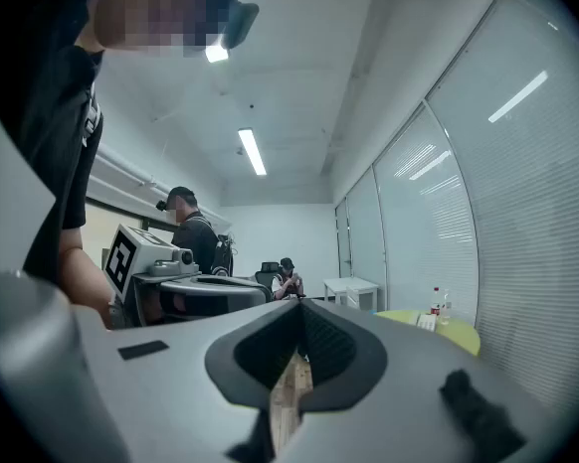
Seen from the camera, the spot at pixel (342,92) lies at a depth of 1.61 m.
Of the spot at pixel (281,119) and the spot at pixel (237,202), the more remote from the camera is the spot at pixel (237,202).
Straight-line distance, the spot at pixel (342,92) to the spot at pixel (237,202): 3.42 m.
The spot at pixel (281,119) lies at a distance from the spot at pixel (437,227) of about 2.70 m.
The spot at pixel (404,152) lies at roughly 1.14 m from the camera.
Of the spot at pixel (265,148) and the spot at pixel (359,218), the camera is closer to the spot at pixel (359,218).
As the crow flies, the spot at pixel (265,148) to the spot at pixel (359,218) is 2.40 m.
